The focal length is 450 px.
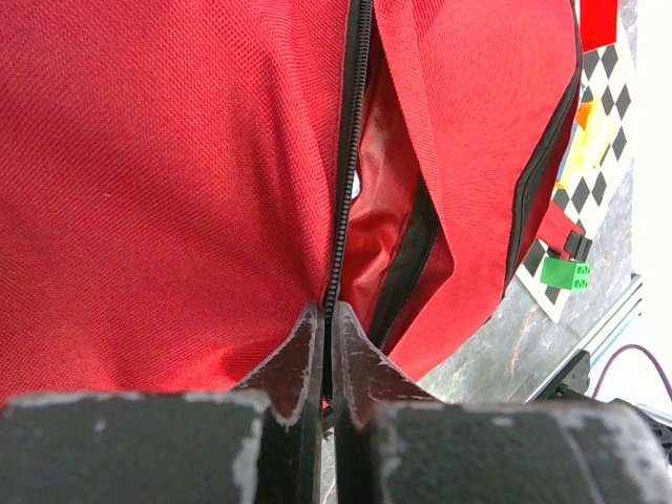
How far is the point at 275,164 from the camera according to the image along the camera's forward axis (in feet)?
0.505

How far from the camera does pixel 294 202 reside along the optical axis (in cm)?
15.4

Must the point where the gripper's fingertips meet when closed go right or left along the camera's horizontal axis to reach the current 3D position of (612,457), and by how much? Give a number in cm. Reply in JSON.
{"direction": "right", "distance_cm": 2.1}

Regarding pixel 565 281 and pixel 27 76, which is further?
pixel 565 281

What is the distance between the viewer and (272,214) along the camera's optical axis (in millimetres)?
160

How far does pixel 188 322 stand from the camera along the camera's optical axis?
0.165 meters

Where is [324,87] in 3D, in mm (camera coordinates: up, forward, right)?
(57, 156, -4)

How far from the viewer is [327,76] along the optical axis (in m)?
0.157

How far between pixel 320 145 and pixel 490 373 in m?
0.430

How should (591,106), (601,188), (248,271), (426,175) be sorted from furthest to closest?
(601,188) > (591,106) > (426,175) > (248,271)

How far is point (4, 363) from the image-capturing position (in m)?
0.143

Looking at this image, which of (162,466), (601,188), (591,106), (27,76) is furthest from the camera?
(601,188)

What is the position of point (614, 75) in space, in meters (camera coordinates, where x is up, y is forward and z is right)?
(0.220, 0.561, 0.347)

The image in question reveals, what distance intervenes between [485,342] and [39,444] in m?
0.499

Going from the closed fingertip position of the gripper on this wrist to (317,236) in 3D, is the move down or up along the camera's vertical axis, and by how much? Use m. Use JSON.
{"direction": "up", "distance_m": 0.024}

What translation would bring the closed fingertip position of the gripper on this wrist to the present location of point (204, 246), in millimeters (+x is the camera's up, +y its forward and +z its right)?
(21, 9, -44)

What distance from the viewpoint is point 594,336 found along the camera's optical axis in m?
0.676

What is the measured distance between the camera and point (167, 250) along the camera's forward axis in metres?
0.154

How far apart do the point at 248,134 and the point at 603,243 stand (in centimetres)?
63.0

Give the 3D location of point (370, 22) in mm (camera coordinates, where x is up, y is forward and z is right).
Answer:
(79, 155, 12)

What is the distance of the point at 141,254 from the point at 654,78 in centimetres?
71.8

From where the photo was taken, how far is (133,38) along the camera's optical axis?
12.7cm

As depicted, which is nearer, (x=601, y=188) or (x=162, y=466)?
(x=162, y=466)

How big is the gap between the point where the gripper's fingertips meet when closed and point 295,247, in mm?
28

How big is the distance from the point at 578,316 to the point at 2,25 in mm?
681

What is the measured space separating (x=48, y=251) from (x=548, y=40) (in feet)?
0.976

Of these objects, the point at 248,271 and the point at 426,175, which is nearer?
the point at 248,271
